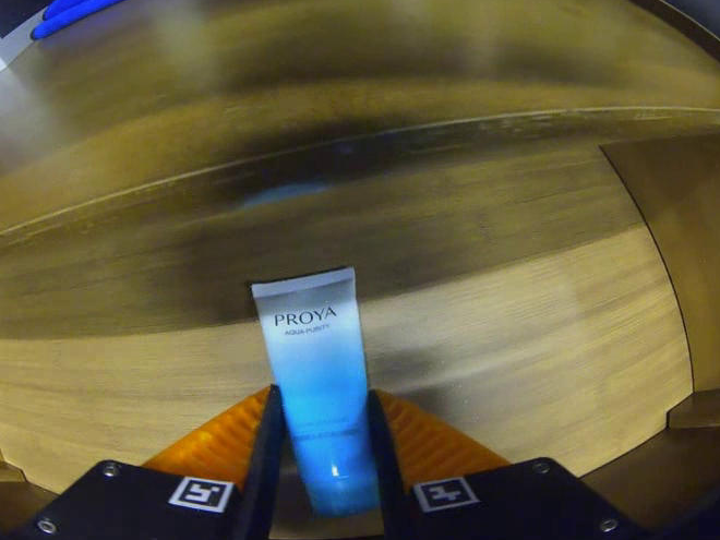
The photo places point column 304, row 187 at a depth of 7.4in.
The segment joining point column 391, row 274 and the open wooden drawer @ column 554, row 361 has a length of 3.8in.
From the lens, the open wooden drawer @ column 554, row 361 is about 6.0in away.
The actual distance between point column 564, row 428 and point column 243, row 375 is close to 6.3in.
Measured in 3D, the distance from point column 408, row 188 to point column 304, row 187 is 2.2in.
By my estimate, point column 564, row 428 is 5.5in from the camera.
